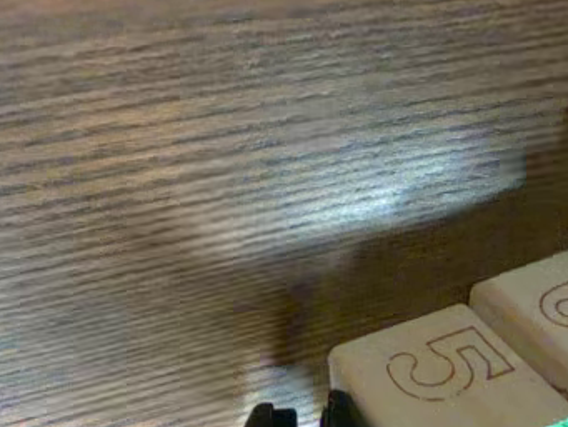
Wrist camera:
Query: Tell me the distance between the camera and the spot at column 488, row 109. Round it.
Result: 4 inches
Query: Guess how far the spot at column 20, row 252 is from the lens. Round it.
Result: 3 inches
Query: At what distance from the camera does the spot at column 99, row 221 appear? Round it.
Result: 3 inches
Query: Are the camera and the spot at column 272, row 286 less than 6 inches apart?
Result: yep
Query: please estimate depth for the spot at column 117, row 407
Round it.
Result: 4 inches
